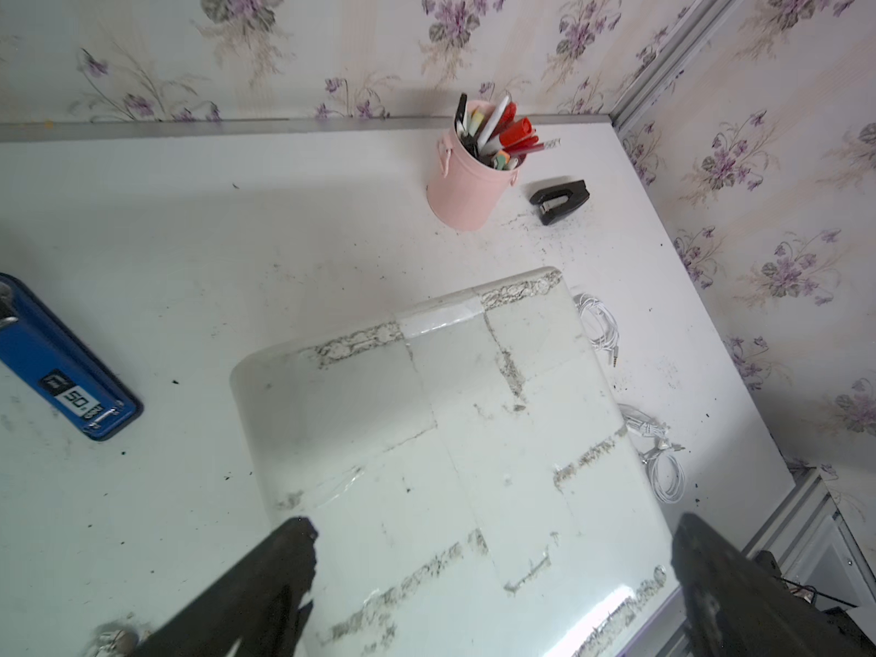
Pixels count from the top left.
Image-frame vertical shift to point the jaws at the pink cup - up
required lateral move for the blue stapler at (67, 388) - left
the pink cup lateral offset from jaws - left: 3.3 cm
the blue stapler at (67, 388) forward distance from tips along the gripper's axis - 15.7 cm
